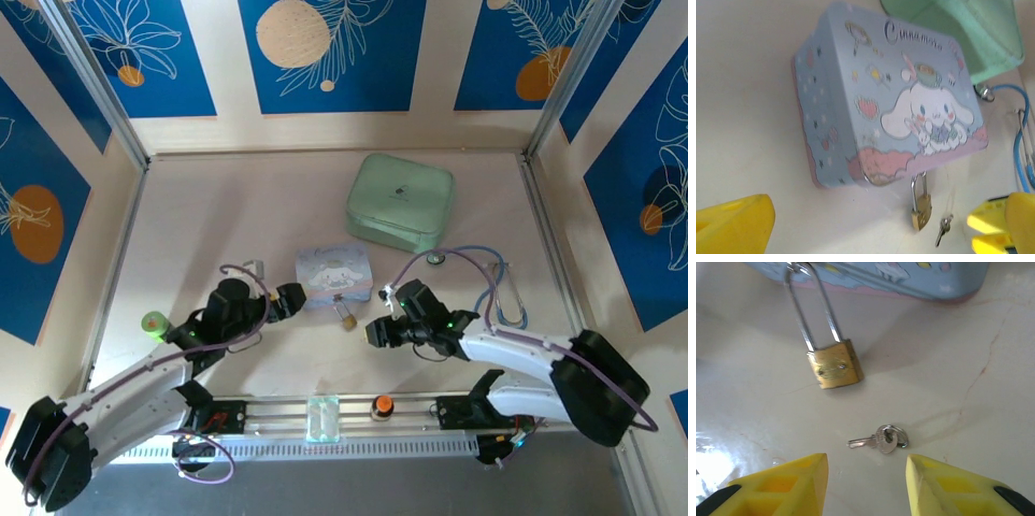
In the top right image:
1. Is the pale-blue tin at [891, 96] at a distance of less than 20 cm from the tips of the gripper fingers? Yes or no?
Yes.
